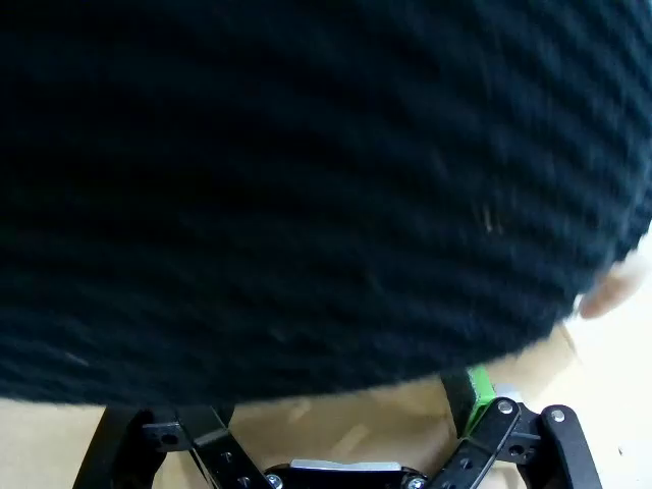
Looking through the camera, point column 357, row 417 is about 0.232 meters away.
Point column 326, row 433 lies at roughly 0.223 meters from the camera.
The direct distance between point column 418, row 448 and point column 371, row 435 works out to 0.033 meters.
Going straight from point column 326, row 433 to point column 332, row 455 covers 0.016 meters.
